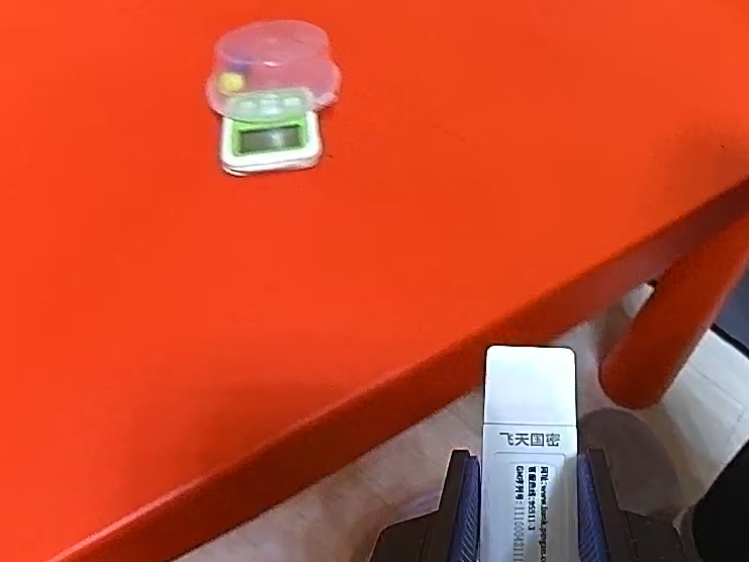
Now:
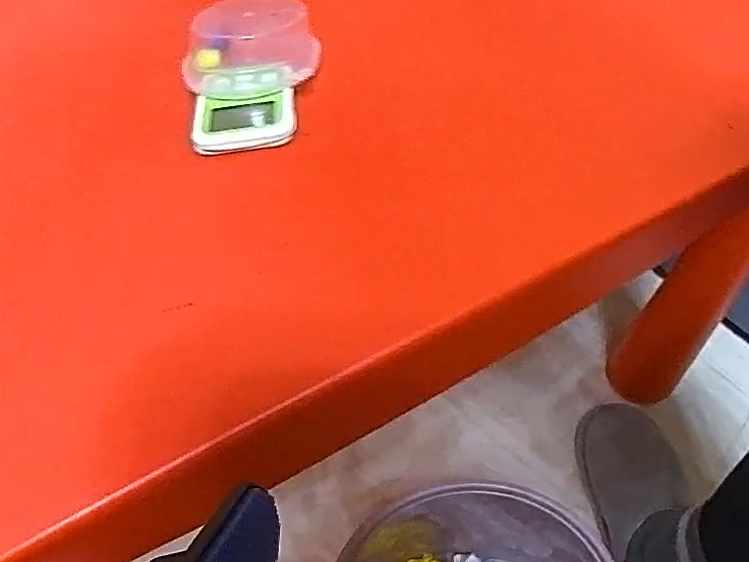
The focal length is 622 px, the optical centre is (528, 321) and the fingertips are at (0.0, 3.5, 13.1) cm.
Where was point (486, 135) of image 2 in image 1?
[496, 160]
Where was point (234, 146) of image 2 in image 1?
[263, 168]
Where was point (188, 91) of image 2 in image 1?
[214, 113]
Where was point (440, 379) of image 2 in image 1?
[449, 392]
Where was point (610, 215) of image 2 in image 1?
[604, 237]
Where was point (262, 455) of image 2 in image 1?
[286, 466]
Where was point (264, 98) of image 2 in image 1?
[289, 122]
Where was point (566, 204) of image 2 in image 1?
[570, 226]
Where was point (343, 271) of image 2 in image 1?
[371, 288]
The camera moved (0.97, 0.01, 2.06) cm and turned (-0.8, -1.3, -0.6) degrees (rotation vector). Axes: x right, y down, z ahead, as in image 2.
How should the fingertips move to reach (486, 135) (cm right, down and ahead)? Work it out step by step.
Match in image 1: (496, 160)
Lens distortion: small
Without the rotation = (496, 160) rotated by (0.8, 1.3, 0.6) degrees = (512, 151)
Disparity in x = 512 − 486 = 26 px
Pixels from centre = 512 − 528 = -16 px
Depth = (focal length × move right − pixels from centre × move ahead) / disparity = (622 × 0.97 − (-16) × 2.06) / 26 = (603.34 − (-32.96)) / 26 = 636.3 / 26 = 24.5 cm
Right of the camera ≈ -1.7 cm
Down from the camera ≈ -7.5 cm
Offset = (right, down, depth) − fingertips = (-1.7, -7.5, 24.5) − (0.0, 3.5, 13.1) = (-1.7, -11.0, 11.4) cm
Between the fingers? no
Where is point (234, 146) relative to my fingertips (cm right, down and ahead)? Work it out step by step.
Match in image 1: (263, 168)
Lens distortion: too large to triangulate
Estimated depth ≈ 20.6 cm
Right of the camera ≈ -11.0 cm
Down from the camera ≈ -6.5 cm
Offset = (right, down, depth) − fingertips = (-11.0, -6.5, 20.6) − (0.0, 3.5, 13.1) = (-11.0, -10.0, 7.5) cm
Between the fingers? no
